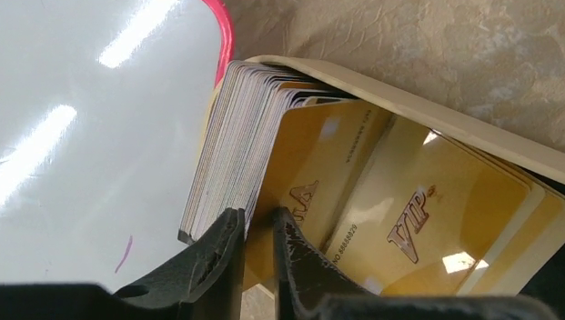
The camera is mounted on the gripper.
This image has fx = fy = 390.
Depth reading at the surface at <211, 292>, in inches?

2.8 in

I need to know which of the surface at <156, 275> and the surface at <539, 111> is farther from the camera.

The surface at <539, 111>

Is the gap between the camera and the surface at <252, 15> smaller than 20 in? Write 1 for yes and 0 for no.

1

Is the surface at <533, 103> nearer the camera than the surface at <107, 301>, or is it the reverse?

The surface at <107, 301>

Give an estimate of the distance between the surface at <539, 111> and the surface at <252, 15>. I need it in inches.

5.5 in

